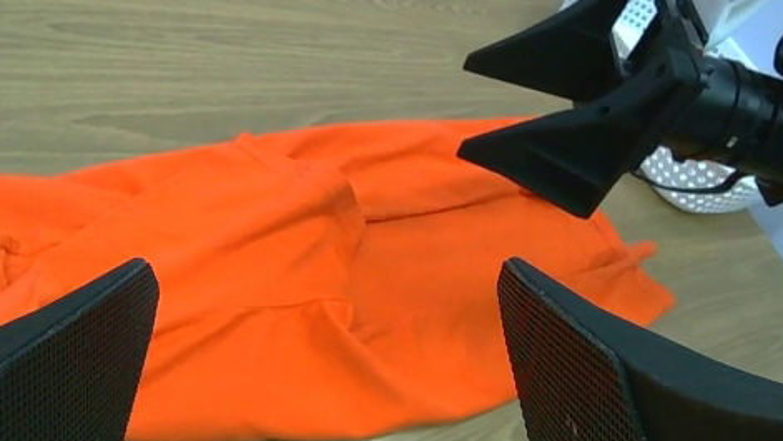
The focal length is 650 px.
Along the gripper's forward direction, how far do the fingertips have left to the fabric at pixel <329, 257>? In inches, please.

7.0 in

